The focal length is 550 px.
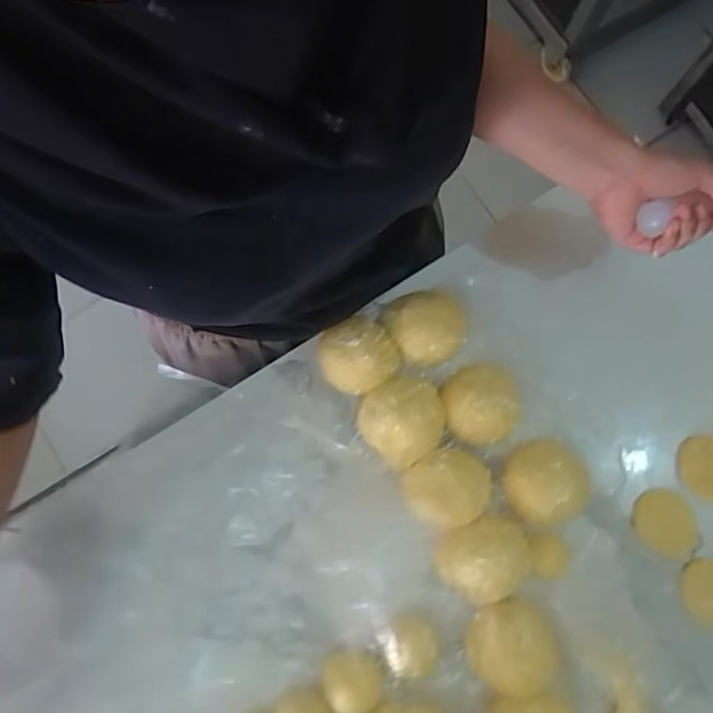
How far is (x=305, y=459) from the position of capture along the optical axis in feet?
1.599

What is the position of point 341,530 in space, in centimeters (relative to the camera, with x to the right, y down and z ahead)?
(-1.3, 14.8, 47.1)

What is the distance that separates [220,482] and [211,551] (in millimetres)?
57

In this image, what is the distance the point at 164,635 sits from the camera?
454 mm

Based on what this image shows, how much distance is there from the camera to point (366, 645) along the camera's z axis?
1.461ft

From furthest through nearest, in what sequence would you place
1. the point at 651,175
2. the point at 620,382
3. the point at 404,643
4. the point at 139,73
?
the point at 620,382, the point at 404,643, the point at 651,175, the point at 139,73

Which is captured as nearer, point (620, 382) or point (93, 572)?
point (93, 572)

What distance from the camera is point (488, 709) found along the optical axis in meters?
0.427

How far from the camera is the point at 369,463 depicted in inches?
18.72

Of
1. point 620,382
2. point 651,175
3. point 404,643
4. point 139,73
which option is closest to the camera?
point 139,73

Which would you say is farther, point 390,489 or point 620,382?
point 620,382

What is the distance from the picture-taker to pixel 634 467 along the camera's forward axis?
1.665ft

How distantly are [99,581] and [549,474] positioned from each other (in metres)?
0.377

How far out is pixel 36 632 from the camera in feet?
1.380

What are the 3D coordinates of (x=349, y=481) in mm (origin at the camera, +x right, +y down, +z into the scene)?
(-6, 108, 477)

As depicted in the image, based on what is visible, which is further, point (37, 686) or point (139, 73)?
point (37, 686)

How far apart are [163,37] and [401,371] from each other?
339mm

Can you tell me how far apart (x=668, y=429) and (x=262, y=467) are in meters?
0.373

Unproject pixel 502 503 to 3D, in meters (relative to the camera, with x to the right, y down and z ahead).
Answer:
(0.119, 0.120, 0.452)

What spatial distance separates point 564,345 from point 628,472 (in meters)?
0.129

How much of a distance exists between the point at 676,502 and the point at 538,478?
15.2 centimetres

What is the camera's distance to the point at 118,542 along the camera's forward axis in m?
0.466

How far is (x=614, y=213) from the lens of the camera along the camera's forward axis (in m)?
0.415
